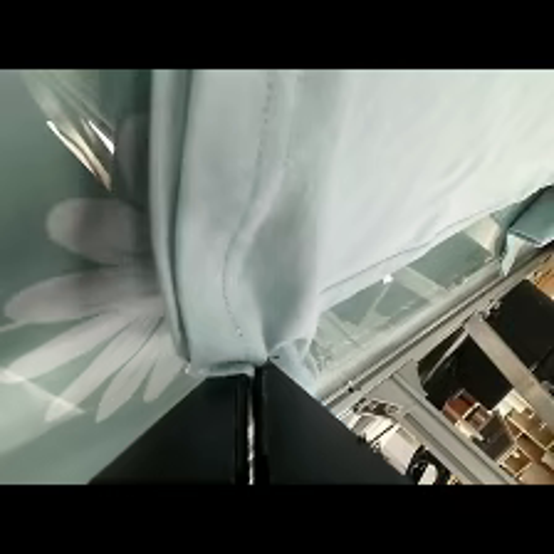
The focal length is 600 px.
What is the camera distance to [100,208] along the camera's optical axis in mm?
121

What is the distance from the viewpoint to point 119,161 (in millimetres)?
115

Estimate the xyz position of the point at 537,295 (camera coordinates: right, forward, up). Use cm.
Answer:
(29.7, 63.1, -1.0)

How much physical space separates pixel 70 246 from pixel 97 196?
0.01 metres

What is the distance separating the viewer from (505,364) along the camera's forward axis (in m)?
0.57

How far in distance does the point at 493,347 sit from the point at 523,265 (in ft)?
0.36

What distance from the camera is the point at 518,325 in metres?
0.62

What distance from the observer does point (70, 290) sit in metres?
0.13

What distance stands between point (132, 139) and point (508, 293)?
0.59 m

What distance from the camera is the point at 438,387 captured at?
67.6cm

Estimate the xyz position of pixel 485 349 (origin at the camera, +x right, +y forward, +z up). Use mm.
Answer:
(222, 580, -62)

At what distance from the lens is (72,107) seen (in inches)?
3.96

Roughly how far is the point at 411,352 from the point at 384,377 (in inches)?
1.34

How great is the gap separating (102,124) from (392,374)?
1.331ft

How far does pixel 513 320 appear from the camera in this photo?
0.63 metres

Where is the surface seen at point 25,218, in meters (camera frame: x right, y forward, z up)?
(-0.043, 0.110, 0.013)

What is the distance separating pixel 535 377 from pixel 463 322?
90 millimetres

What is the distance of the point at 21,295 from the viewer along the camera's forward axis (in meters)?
0.12
